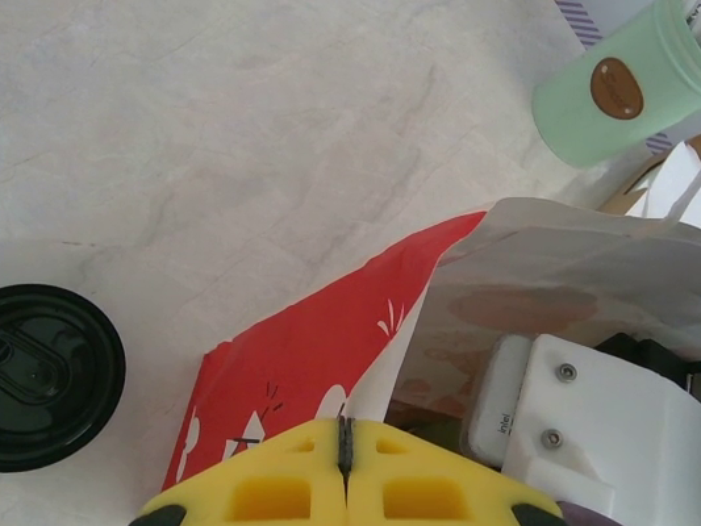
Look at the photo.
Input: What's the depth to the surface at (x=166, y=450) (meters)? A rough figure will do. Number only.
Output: 0.30
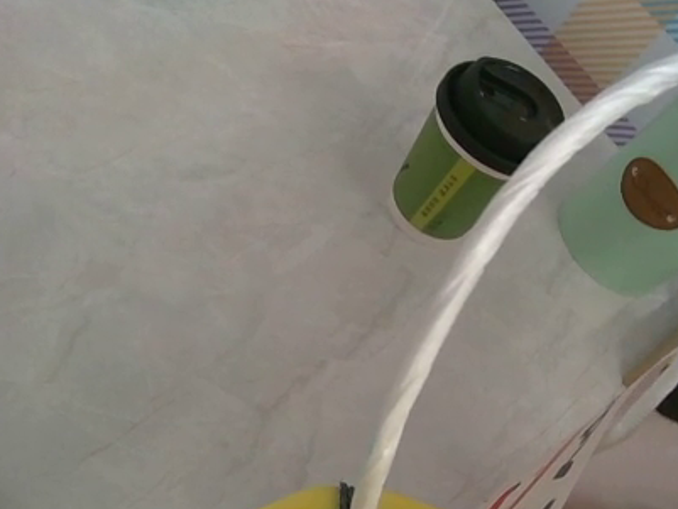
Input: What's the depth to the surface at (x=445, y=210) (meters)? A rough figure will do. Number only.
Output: 0.45
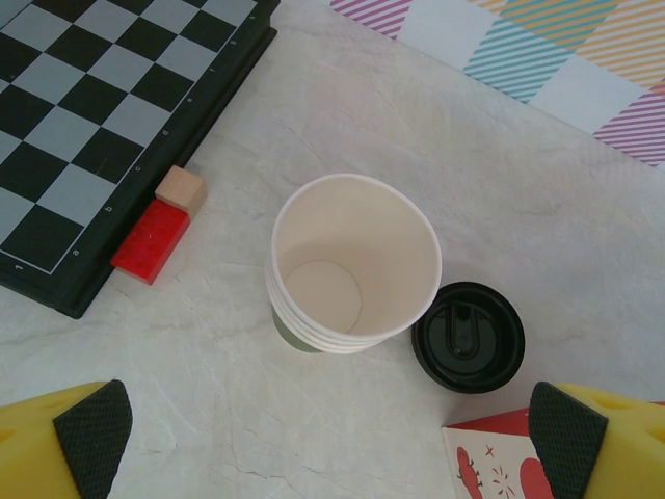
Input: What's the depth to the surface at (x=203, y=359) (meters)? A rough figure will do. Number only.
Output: 0.32
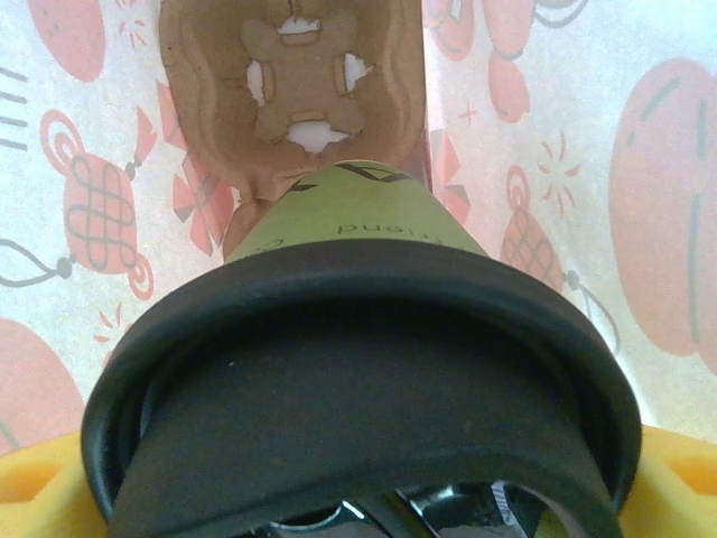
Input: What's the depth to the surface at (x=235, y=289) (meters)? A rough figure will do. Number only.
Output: 0.06
